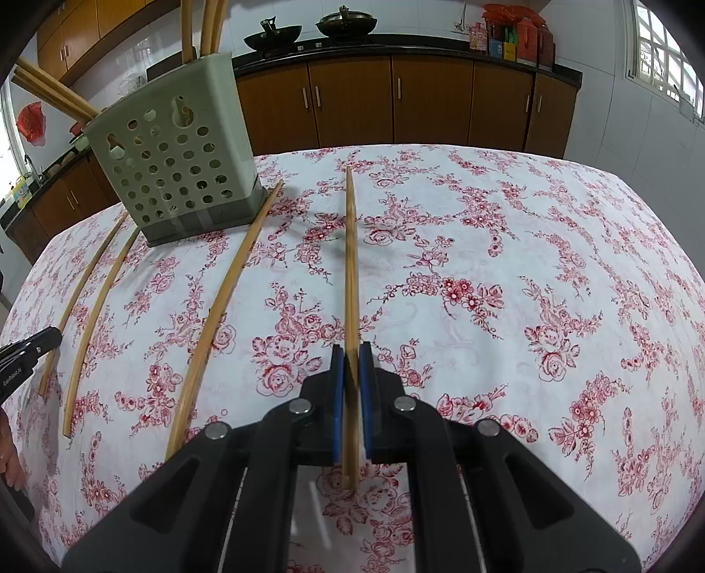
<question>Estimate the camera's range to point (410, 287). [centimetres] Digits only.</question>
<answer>15.4</answer>
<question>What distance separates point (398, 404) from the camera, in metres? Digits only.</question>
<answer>0.077</answer>
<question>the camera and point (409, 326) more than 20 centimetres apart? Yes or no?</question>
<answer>No.</answer>
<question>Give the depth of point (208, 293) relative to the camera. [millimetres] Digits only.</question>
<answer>163</answer>
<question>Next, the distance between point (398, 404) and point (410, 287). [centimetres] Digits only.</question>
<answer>8.8</answer>
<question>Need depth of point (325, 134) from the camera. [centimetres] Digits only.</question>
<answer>116.3</answer>
